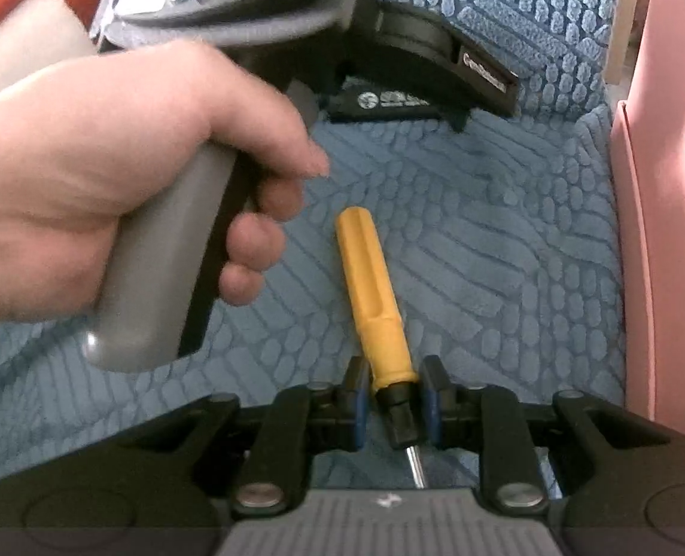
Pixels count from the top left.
**How much more depth does the yellow-handled screwdriver near (370, 286) have than point (333, 1)? Use inches. Number only.**
3.0

**closer to camera: the black cylinder near (384, 102) or point (208, 372)?**
point (208, 372)

**How far away from the viewer does point (252, 51) sit? Use inches. Number only.**
3.9

